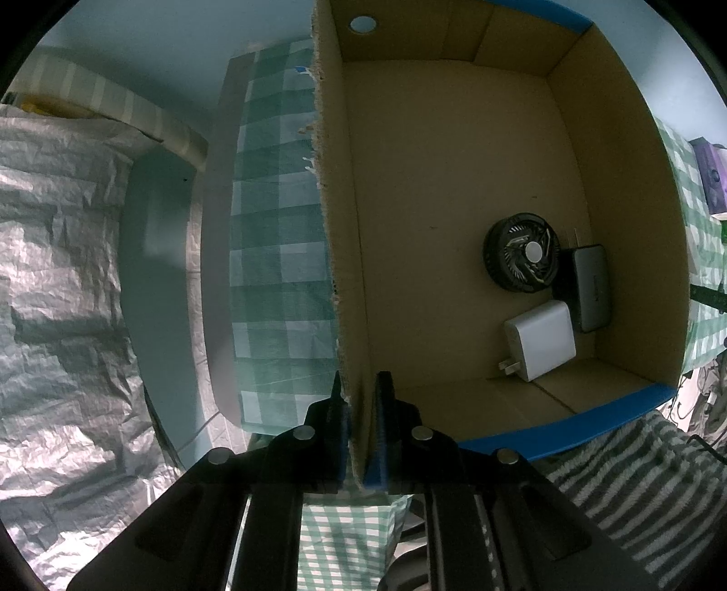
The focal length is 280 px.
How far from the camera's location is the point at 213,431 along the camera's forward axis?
55.9cm

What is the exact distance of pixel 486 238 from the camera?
0.189m

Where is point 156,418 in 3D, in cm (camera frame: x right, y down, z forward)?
(-23.9, 13.2, 24.2)

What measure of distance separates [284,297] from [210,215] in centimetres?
10.1

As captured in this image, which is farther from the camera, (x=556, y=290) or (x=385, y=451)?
(x=556, y=290)

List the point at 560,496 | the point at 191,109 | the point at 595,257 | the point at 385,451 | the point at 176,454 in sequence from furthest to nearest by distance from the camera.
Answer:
the point at 191,109 → the point at 176,454 → the point at 595,257 → the point at 385,451 → the point at 560,496

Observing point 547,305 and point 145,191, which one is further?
point 145,191

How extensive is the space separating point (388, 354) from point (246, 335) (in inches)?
4.54

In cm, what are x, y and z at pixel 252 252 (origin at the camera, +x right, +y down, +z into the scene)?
(-8.7, -4.2, 20.8)

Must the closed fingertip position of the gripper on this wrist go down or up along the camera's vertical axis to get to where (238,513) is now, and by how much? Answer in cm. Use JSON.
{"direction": "down", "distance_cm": 2.2}

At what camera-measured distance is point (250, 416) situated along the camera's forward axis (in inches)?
8.70

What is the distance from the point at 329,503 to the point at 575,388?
2.173 ft

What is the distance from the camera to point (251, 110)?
0.645ft

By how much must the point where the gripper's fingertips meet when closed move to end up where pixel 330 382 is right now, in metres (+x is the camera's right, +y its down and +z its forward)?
(-0.024, 0.026, 0.084)

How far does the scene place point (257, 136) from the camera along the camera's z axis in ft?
0.652

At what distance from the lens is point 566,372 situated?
0.178 meters

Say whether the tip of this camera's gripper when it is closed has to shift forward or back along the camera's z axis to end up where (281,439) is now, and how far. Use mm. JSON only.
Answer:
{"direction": "back", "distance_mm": 55}

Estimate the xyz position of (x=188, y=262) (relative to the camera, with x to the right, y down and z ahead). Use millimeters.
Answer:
(-354, -89, 489)

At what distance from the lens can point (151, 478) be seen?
0.666 feet

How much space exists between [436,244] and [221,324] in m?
0.184

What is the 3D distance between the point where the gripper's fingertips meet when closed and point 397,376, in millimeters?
82

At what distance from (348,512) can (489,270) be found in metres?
0.684

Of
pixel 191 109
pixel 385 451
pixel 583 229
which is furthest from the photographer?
pixel 191 109

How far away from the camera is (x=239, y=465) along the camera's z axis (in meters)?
0.067

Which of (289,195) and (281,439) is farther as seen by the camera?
(289,195)

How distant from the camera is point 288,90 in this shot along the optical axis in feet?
0.633

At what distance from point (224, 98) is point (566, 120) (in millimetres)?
340
